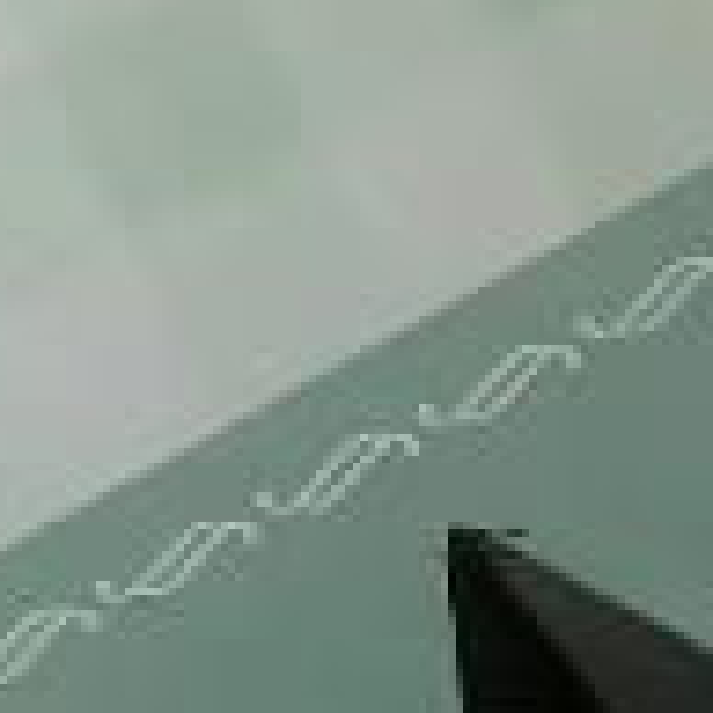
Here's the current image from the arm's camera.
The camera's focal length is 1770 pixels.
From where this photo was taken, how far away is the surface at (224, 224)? 12.9 in
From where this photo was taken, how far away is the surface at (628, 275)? 13.7 in
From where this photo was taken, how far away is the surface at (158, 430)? 13.1 in
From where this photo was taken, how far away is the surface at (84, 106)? 12.6 in
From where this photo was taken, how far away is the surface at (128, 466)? 13.1 in
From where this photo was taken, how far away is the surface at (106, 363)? 12.9 in
